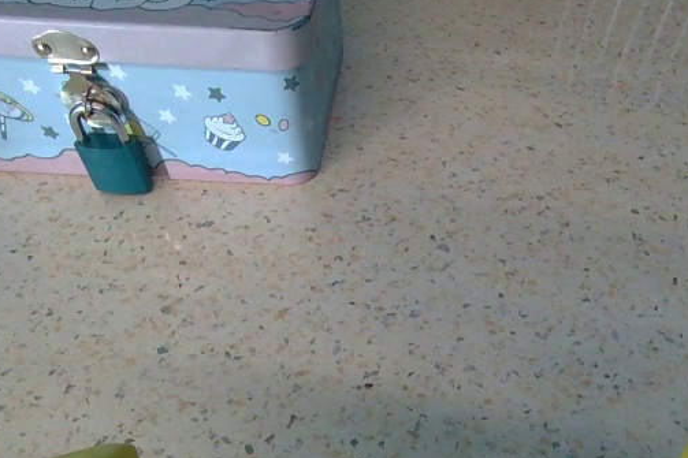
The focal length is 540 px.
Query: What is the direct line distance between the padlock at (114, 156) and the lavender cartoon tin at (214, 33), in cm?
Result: 7
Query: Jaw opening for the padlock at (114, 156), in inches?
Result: 1
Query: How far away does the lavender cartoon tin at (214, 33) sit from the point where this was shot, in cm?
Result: 19
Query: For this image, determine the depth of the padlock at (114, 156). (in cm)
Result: 22
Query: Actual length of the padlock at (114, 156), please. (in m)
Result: 0.04
